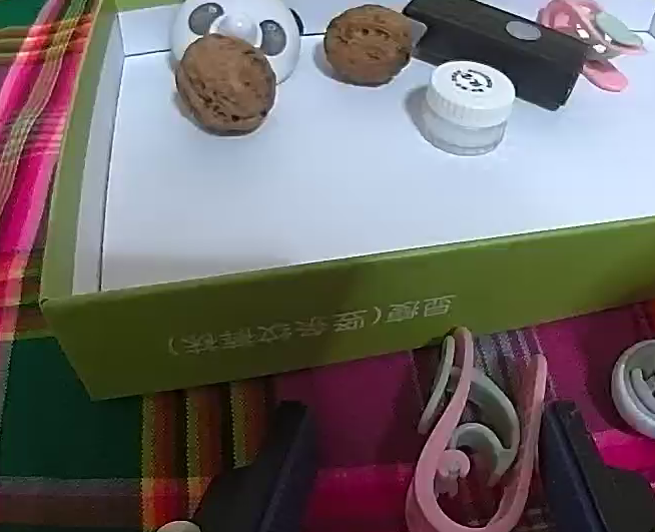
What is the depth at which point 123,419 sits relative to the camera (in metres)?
0.131

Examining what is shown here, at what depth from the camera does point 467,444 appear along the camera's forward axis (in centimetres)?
12.5

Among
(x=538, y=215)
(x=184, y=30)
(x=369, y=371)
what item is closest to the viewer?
(x=369, y=371)

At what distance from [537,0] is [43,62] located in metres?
0.205

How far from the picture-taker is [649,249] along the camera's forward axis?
0.421ft

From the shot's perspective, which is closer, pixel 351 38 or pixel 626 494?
pixel 626 494

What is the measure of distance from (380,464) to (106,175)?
0.114 metres

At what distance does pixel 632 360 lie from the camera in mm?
128

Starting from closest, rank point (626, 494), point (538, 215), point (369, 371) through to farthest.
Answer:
point (626, 494) < point (369, 371) < point (538, 215)

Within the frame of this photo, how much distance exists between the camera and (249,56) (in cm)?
17.4

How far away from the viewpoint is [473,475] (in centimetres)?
12.2

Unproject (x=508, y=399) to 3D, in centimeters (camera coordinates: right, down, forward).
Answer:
(3.9, 2.9, 12.8)

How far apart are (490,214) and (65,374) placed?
0.121 m

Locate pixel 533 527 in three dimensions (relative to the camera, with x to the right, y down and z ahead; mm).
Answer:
(41, 55, 115)

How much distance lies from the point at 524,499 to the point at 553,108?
144 mm

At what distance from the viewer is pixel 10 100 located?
20.7cm

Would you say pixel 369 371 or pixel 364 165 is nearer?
pixel 369 371

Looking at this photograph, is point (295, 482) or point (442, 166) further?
point (442, 166)

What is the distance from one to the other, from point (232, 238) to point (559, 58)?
0.123 meters

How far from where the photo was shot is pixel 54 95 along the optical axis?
0.207 metres

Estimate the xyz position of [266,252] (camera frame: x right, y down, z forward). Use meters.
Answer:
(-0.016, -0.003, 0.160)

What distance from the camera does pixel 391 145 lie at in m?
0.188

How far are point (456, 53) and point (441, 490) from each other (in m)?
0.151
